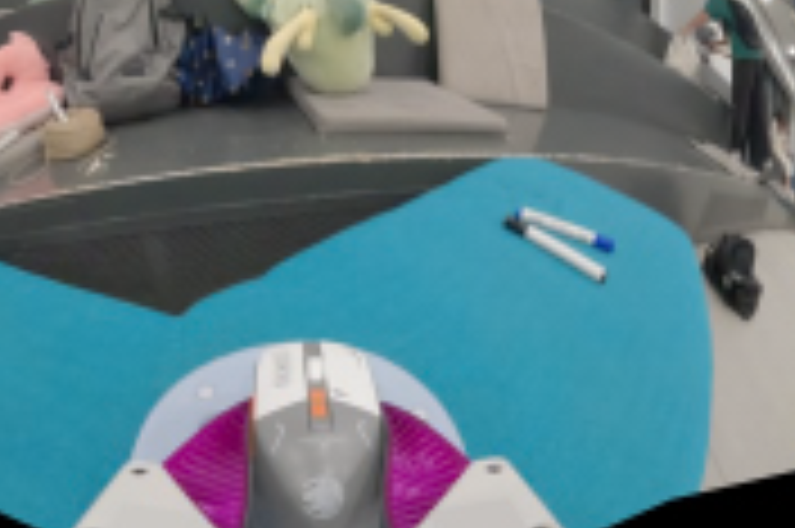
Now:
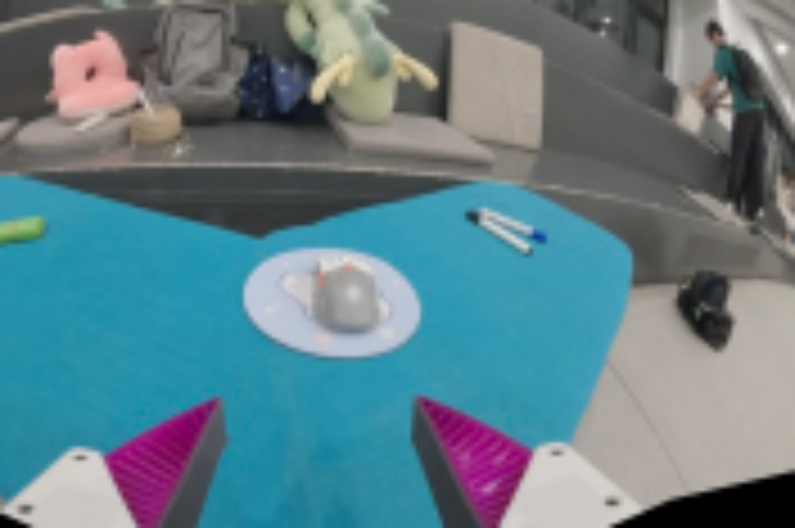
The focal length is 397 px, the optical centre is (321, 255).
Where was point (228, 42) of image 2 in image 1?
[156, 18]
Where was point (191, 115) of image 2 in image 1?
[117, 113]
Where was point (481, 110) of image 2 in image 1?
[478, 67]
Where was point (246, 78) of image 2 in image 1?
[183, 58]
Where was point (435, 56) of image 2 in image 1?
[419, 5]
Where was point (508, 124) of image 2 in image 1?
[509, 81]
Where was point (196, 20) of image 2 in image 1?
out of view
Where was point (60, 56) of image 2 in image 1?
out of view
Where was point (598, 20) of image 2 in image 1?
out of view
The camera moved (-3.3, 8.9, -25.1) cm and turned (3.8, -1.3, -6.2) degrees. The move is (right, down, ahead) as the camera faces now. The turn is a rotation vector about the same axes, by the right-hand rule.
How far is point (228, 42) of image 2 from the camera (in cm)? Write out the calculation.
In image 1: (156, 18)
Lens distortion: too large to triangulate
Depth by eye ≈ 106.8 cm
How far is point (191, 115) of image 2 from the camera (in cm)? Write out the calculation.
In image 1: (117, 113)
Lens distortion: too large to triangulate
Depth by eye ≈ 109.3 cm
